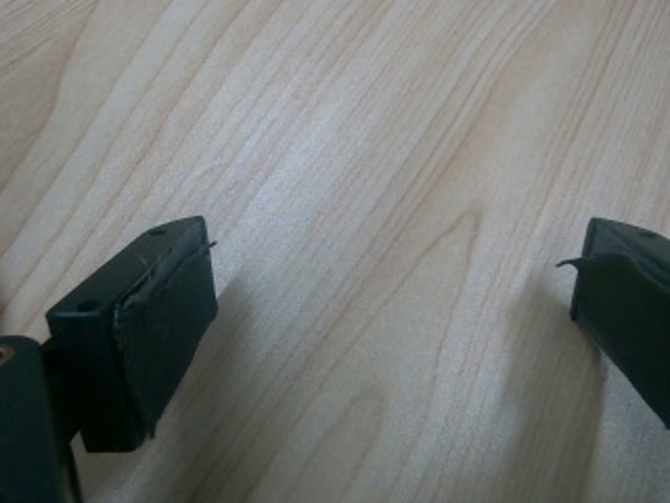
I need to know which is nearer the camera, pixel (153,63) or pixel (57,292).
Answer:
pixel (57,292)
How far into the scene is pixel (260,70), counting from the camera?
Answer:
5 inches
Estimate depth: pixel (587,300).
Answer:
3 inches
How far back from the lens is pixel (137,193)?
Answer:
5 inches
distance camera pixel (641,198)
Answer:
4 inches
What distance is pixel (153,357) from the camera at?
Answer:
3 inches
